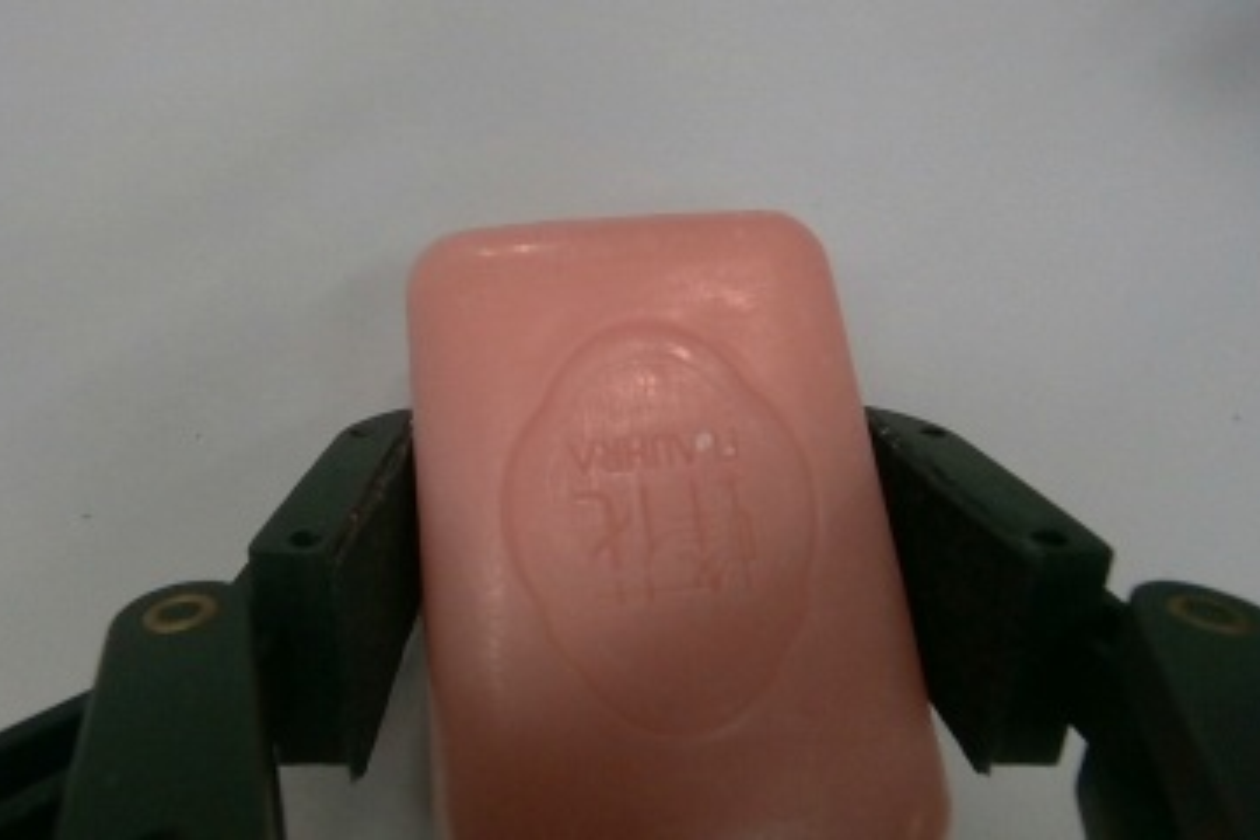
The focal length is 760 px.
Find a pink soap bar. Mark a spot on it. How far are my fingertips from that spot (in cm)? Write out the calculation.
Where the fingertips would meet: pixel (621, 470), depth ≈ 11.4 cm
Pink soap bar: pixel (673, 656), depth ≈ 7.2 cm
Ahead = object depth − fingertip depth = 7.2 − 11.4 = -4.2 cm
Right of the fingertips ≈ 0.2 cm
Down from the fingertips ≈ 1.5 cm
Total distance = √(ahead² + right² + down²) = √((-4.2)² + 0.2² + 1.5²) = 4.5 cm
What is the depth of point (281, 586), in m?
0.066
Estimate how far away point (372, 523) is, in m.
0.074
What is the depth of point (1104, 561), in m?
0.065
